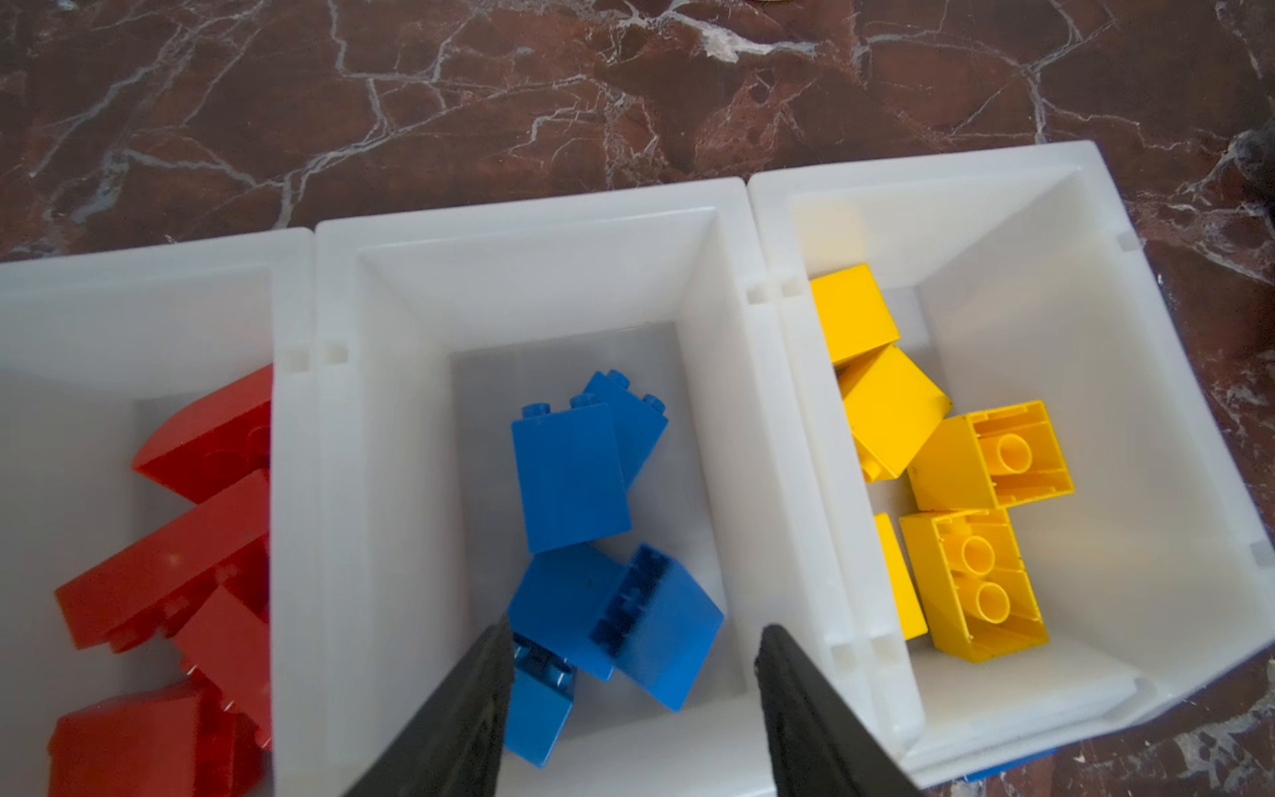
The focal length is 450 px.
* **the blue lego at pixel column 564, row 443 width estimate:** 0.031 m
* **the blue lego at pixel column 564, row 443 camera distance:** 0.140 m
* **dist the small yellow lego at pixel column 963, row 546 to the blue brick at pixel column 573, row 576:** 0.147 m
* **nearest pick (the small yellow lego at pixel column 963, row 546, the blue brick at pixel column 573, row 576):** the blue brick
